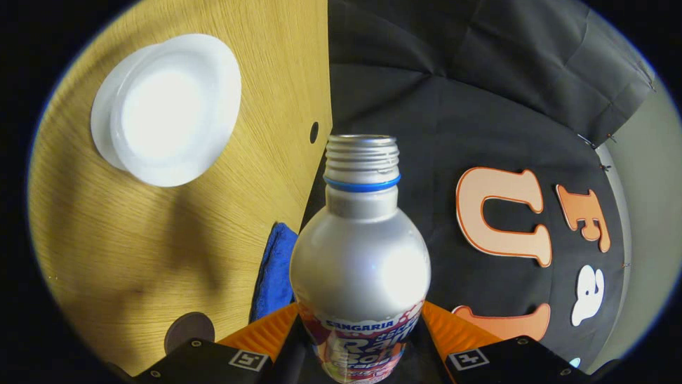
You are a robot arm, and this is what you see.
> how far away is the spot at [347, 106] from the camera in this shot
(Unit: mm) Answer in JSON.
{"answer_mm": 668}
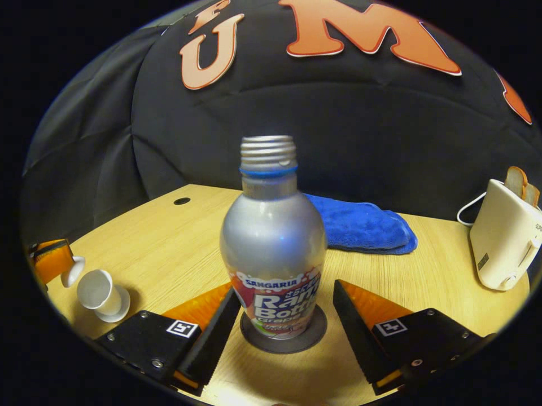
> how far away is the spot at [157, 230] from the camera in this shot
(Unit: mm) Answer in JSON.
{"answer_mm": 356}
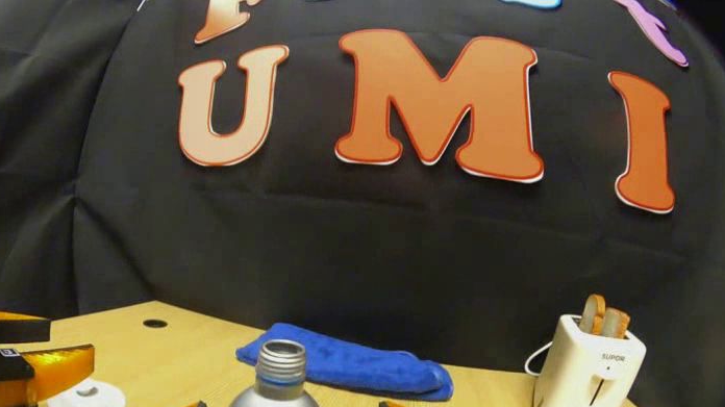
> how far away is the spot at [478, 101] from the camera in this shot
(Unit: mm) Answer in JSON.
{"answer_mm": 524}
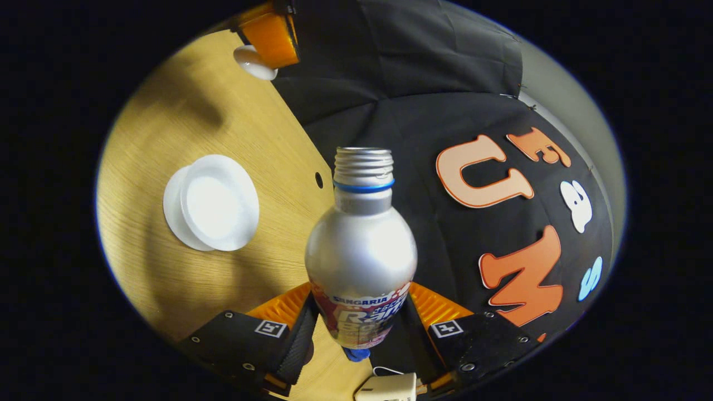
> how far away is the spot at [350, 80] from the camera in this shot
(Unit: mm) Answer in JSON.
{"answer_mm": 554}
